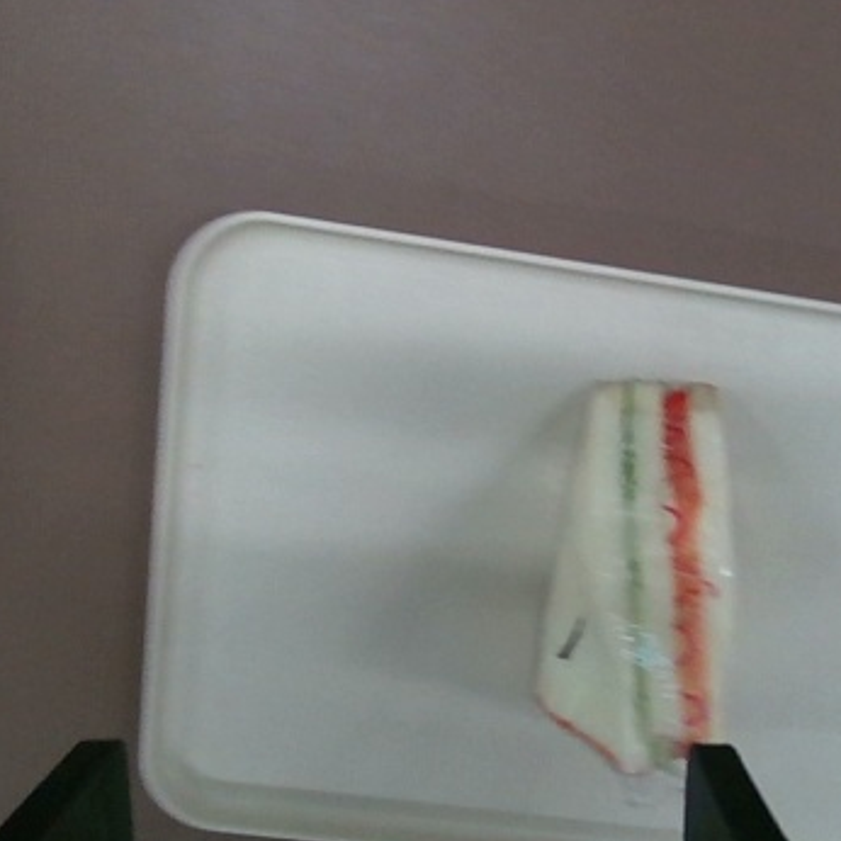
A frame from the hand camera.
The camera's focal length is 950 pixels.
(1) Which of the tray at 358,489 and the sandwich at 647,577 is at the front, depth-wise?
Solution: The sandwich
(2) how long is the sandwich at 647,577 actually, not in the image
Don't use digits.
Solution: Fourteen centimetres
